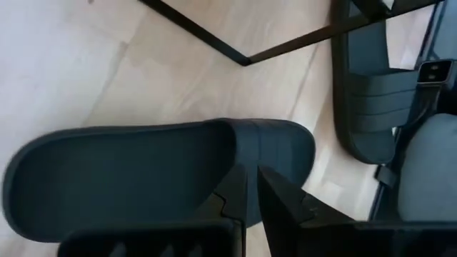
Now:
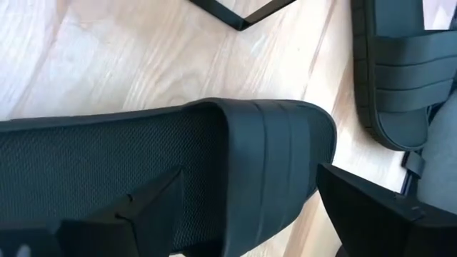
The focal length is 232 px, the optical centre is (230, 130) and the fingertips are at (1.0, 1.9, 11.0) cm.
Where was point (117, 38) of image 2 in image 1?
[156, 72]
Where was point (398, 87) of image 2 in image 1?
[366, 112]
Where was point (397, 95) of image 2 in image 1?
[366, 118]
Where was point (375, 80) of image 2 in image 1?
[349, 107]
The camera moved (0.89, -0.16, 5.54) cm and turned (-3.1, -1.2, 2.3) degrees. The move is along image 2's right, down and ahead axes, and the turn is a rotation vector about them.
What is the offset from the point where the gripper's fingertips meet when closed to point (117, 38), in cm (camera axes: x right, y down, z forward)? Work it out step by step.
Match in image 1: (156, 72)
Lens distortion: small
With the camera's turn undone = (156, 72) rotated by (3.1, 1.2, -2.3) degrees = (158, 62)
Shift in x = 158 - 117 = 41 px
Pixels from centre = 158 - 230 = -72 px
Depth = (focal length * move right - pixels from centre * move ahead) / shift = (232 * 0.89 - (-72) * 5.54) / 41 = (206.48 - (-398.88)) / 41 = 605.36 / 41 = 14.8 cm
Right of the camera: about -7.3 cm
Down from the camera: about -6.0 cm
From the fingertips = (right, down, depth) - fingertips = (-7.3, -6.0, 14.8) - (1.0, 1.9, 11.0) = (-8.3, -7.9, 3.8) cm
Between the fingers? no
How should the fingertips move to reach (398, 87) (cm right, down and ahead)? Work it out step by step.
Match in image 1: (366, 112)
Lens distortion: small
With the camera's turn undone = (366, 112) rotated by (3.1, 1.2, -2.3) degrees = (372, 93)
Shift in x = 372 - 398 = -26 px
Pixels from centre = 372 - 230 = 142 px
Depth = (focal length * move right - pixels from centre * move ahead) / shift = (232 * 0.89 - 142 * 5.54) / (-26) = (206.48 - 786.68) / (-26) = -580.2 / (-26) = 22.3 cm
Right of the camera: about 16.4 cm
Down from the camera: about -4.2 cm
From the fingertips = (right, down, depth) - fingertips = (16.4, -4.2, 22.3) - (1.0, 1.9, 11.0) = (15.4, -6.1, 11.3) cm
Between the fingers? no
